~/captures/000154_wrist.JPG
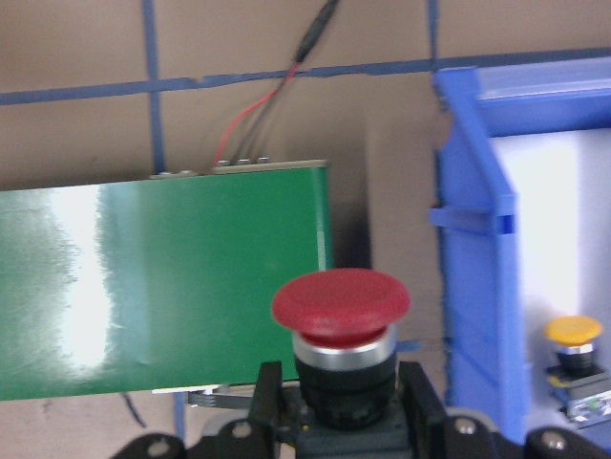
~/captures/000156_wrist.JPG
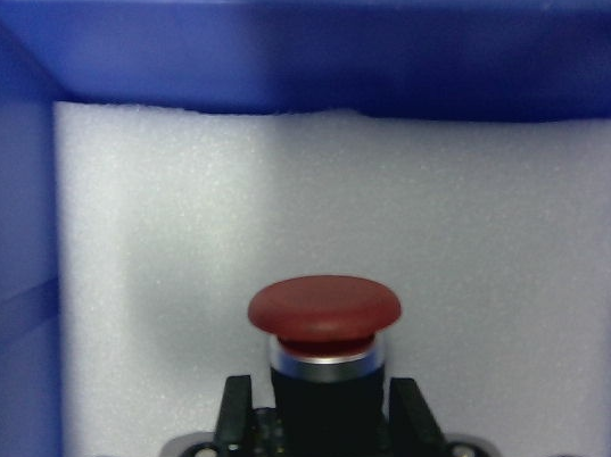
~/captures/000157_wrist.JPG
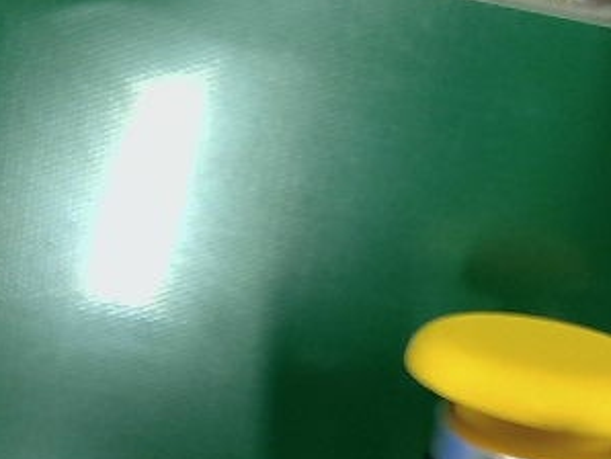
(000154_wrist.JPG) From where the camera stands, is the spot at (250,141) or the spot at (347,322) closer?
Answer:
The spot at (347,322)
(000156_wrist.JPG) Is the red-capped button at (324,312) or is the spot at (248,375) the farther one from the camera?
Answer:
The spot at (248,375)
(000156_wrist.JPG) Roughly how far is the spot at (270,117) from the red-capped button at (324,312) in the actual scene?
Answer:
2.4 inches
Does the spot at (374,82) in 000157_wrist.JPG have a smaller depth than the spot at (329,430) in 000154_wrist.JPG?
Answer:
No
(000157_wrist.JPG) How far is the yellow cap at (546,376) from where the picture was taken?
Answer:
5.3 inches
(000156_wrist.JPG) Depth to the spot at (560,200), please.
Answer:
6.2 inches
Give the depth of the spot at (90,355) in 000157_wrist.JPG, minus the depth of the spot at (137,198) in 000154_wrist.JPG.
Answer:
-5.4 inches
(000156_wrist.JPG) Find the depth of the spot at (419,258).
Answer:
6.3 inches
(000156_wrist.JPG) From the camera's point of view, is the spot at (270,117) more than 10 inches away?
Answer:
No
